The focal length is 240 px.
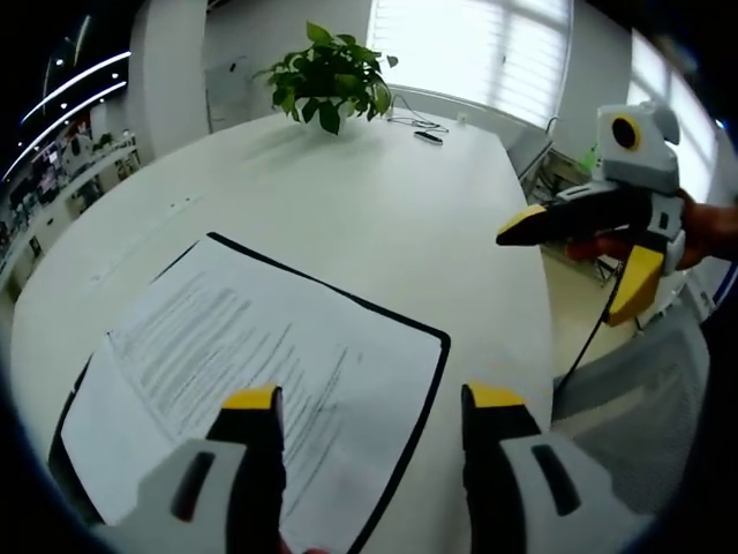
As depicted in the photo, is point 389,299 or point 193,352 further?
point 389,299

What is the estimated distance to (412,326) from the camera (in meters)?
0.21

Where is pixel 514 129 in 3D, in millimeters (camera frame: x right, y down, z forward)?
(1240, -1273, 1553)

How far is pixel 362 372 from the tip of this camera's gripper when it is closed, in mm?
53

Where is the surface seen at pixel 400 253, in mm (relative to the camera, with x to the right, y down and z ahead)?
(33, -27, 281)

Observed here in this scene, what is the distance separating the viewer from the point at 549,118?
1346 millimetres

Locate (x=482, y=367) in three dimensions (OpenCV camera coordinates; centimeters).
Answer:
(9.7, 8.0, 18.7)

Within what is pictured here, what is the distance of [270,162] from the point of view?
1.524 feet

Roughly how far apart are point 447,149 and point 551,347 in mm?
676

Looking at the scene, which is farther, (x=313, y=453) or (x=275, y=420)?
(x=313, y=453)

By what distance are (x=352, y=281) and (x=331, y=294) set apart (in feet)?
0.12

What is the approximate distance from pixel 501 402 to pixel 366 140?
28.28 inches

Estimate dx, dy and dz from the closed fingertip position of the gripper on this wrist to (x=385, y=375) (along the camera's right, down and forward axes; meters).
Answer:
(0.006, 0.013, 0.050)

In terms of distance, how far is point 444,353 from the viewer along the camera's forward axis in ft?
0.64

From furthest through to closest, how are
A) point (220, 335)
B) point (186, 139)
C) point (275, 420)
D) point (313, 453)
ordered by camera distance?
point (186, 139)
point (220, 335)
point (313, 453)
point (275, 420)

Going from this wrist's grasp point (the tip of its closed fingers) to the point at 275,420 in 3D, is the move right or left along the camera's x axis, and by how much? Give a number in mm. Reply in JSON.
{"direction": "left", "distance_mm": 40}

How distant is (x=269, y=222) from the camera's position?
302mm

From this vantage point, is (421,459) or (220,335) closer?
(421,459)

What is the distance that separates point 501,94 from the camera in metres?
1.41

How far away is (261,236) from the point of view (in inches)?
11.01

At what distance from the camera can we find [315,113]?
538 millimetres

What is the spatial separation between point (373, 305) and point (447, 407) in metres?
0.11

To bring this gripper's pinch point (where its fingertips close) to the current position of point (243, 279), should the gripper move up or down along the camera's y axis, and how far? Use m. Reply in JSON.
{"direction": "up", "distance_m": 0.055}

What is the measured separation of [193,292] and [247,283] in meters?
0.06

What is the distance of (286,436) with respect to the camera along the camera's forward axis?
127 mm

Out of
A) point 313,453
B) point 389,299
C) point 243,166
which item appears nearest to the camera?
point 313,453

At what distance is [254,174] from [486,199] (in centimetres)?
46.4
